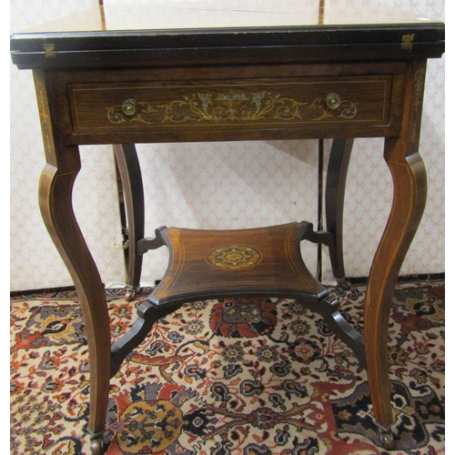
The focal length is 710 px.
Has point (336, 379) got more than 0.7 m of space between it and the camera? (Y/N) Y.
